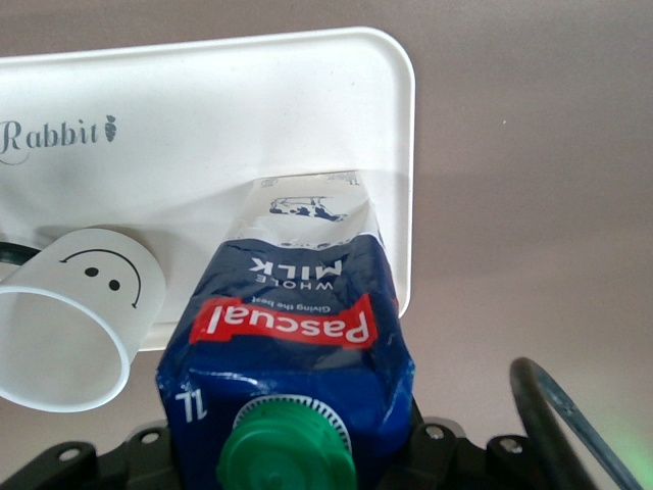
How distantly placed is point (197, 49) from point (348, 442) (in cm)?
23.0

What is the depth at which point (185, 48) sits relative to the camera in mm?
234

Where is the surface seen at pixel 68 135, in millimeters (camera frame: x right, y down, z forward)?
(-169, -72, 254)

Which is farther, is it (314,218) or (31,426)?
(31,426)

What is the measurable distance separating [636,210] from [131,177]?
14.51 inches

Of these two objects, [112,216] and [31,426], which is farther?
[31,426]

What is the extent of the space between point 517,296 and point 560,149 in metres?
0.123

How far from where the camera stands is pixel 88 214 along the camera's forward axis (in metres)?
0.279

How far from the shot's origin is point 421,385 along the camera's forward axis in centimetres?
37.3

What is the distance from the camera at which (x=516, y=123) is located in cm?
26.2

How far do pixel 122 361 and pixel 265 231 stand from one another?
0.435ft

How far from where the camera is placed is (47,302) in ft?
0.878

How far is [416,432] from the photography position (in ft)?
0.366

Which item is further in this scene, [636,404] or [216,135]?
[636,404]

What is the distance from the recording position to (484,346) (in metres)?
0.353

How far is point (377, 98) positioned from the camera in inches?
9.78

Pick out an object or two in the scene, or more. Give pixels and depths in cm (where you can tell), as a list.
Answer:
- blue milk carton [297,327]: 11.9 cm
- tray [205,134]: 25.6 cm
- cup [77,317]

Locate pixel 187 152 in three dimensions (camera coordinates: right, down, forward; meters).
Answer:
(-0.094, -0.062, 0.262)
